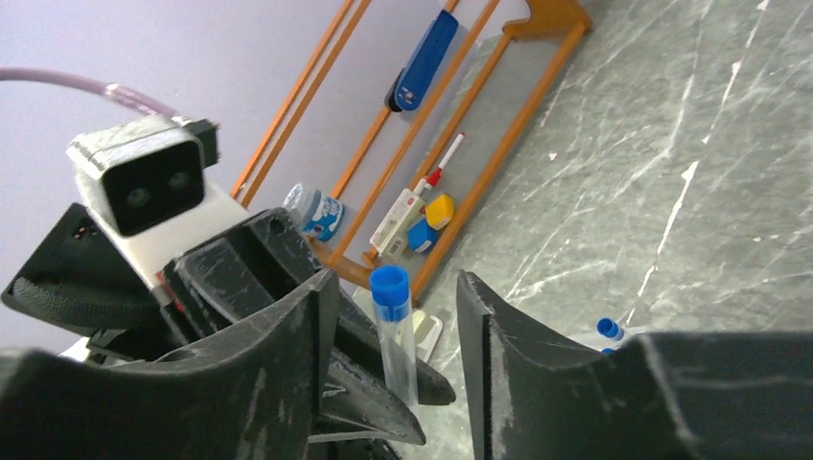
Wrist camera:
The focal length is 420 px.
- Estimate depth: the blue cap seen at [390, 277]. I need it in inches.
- Looking through the camera, the blue cap seen at [390, 277] is about 5.4 inches away.
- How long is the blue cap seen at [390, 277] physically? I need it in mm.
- Measured along its longest side, the blue cap seen at [390, 277] is about 19 millimetres.
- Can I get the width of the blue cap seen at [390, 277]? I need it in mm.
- In reality, the blue cap seen at [390, 277] is 12 millimetres wide.
